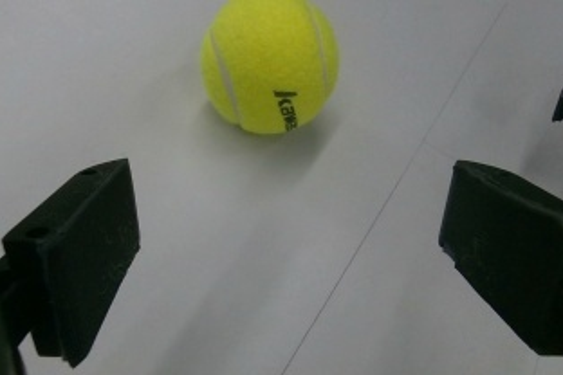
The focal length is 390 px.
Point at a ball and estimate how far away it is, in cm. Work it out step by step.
Location: (271, 62)
Opposite edges: (201, 67), (338, 67)
Size in the image = 338 - 201 = 137 px
Physical size ≈ 6.3 cm
Depth = focal length × physical size / size in the image = 390 × 6.3 / 137 = 17.9 cm
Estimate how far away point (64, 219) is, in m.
0.073
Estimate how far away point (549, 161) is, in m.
0.236
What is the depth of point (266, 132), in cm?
19.4
